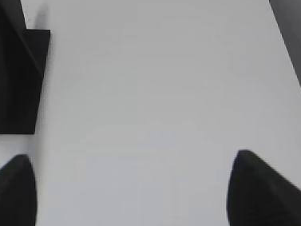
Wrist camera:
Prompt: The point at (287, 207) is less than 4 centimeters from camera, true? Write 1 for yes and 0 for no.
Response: 0

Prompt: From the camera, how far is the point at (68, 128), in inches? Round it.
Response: About 16 inches

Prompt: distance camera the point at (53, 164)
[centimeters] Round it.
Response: About 38 centimeters

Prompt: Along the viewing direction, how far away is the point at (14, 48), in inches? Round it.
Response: About 16 inches

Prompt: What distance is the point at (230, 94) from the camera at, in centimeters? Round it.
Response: About 46 centimeters

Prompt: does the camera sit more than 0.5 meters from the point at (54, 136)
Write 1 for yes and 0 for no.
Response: 0

